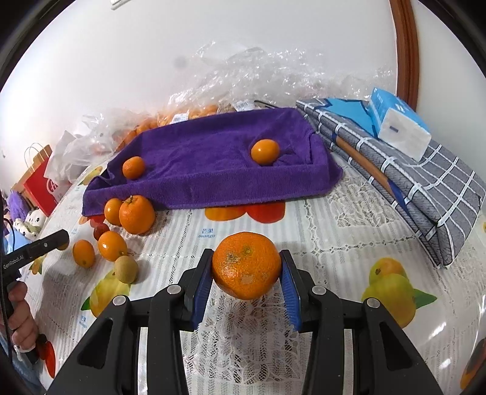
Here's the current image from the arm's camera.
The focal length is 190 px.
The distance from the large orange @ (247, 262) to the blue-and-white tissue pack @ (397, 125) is 27.1 cm.
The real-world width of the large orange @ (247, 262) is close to 3.8 cm.
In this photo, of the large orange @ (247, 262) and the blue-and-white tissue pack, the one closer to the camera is the large orange.
